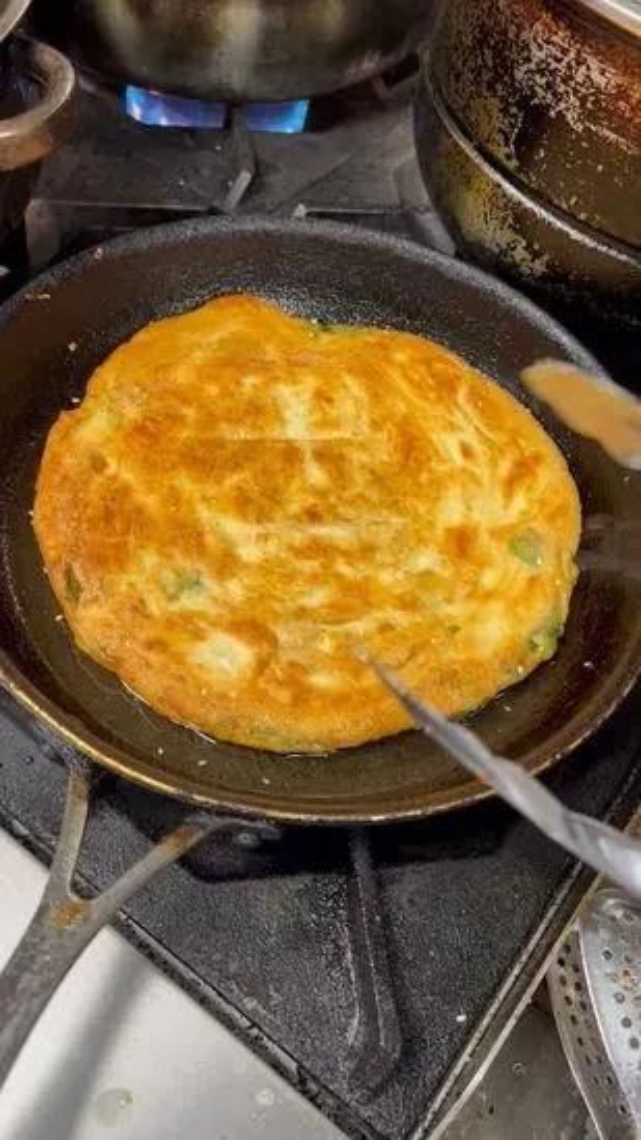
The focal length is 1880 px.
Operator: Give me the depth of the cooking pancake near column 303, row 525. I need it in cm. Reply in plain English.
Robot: The distance between the lens and the cooking pancake near column 303, row 525 is 74.5 centimeters.
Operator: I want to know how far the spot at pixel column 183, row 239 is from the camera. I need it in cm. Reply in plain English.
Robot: The camera sees the spot at pixel column 183, row 239 at a depth of 80.6 centimeters.
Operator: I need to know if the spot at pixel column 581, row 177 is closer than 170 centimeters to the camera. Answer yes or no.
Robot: Yes
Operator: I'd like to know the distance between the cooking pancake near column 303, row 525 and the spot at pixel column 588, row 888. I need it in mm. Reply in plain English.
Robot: The straight-line distance between the cooking pancake near column 303, row 525 and the spot at pixel column 588, row 888 is 179 millimeters.
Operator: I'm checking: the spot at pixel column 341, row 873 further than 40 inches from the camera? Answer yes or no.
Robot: No
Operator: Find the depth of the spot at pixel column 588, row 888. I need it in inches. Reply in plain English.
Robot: The estimated depth of the spot at pixel column 588, row 888 from the camera is 28.4 inches.
